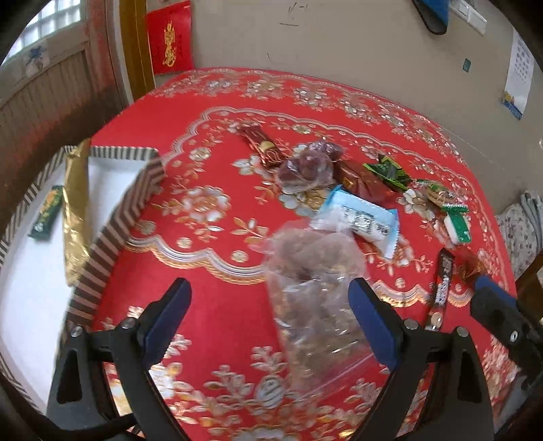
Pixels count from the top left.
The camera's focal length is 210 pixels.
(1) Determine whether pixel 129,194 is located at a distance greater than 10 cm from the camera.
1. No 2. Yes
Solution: 2.
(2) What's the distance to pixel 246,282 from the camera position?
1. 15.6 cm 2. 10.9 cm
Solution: 1.
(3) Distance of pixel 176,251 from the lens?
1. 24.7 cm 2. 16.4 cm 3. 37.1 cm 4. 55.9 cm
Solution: 2.
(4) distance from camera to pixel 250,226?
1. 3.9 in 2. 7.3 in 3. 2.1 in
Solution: 2.
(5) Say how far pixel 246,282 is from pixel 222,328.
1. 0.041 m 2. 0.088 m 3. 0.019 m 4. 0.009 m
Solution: 1.
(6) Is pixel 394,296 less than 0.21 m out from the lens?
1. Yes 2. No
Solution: 1.
